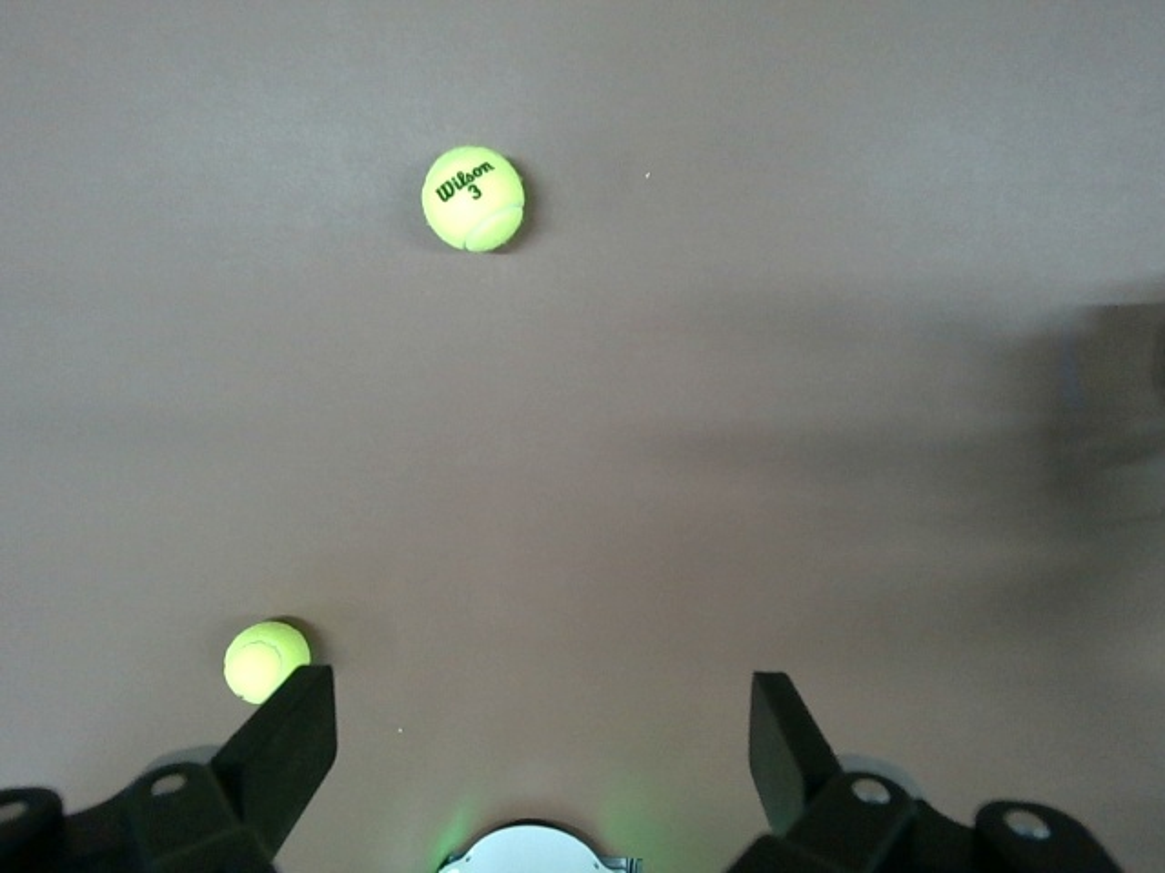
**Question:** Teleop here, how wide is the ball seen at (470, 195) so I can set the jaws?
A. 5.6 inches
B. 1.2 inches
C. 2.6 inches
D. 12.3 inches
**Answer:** C

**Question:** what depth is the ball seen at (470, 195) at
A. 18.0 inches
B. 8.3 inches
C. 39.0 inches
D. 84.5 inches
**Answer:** A

